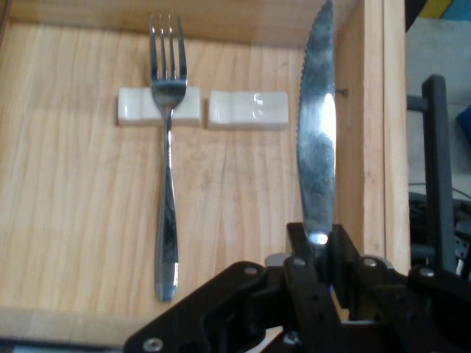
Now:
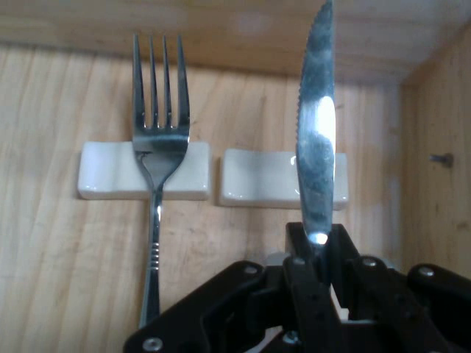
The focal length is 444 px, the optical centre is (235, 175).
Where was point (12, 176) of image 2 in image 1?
[72, 113]
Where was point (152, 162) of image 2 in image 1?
[163, 100]
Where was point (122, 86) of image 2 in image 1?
[140, 52]
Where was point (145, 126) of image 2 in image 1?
[158, 76]
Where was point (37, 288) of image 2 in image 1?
[95, 181]
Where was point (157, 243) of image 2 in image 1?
[169, 151]
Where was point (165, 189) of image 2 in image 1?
[173, 117]
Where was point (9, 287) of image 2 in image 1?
[77, 181]
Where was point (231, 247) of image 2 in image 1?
[216, 154]
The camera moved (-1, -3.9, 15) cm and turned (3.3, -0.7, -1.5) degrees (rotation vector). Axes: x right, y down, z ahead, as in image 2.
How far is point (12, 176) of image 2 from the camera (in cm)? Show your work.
Match in image 1: (72, 113)
Lens distortion: small
With the camera's turn undone = (72, 113) rotated by (-3.3, 0.7, 1.5) degrees = (81, 135)
Disparity in x = 81 - 12 = 69 px
Pixels from centre = 81 - 235 = -154 px
Depth = (focal length * move right - pixels from centre * move ahead) / disparity = (444 * (-1) - (-154) * 15) / 69 = (-444 - (-2310)) / 69 = 1866 / 69 = 27.0 cm
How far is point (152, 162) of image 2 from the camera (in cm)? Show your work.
Match in image 1: (163, 100)
Lens distortion: small
With the camera's turn undone = (163, 100) rotated by (-3.3, 0.7, 1.5) degrees = (171, 124)
Disparity in y = 124 - 162 = -38 px
Pixels from centre = 124 - 175 = -51 px
Depth = (focal length * move down - pixels from centre * move ahead) / disparity = (444 * (-3.9) - (-51) * 15) / (-38) = (-1731.6 - (-765)) / (-38) = -966.6 / (-38) = 25.4 cm
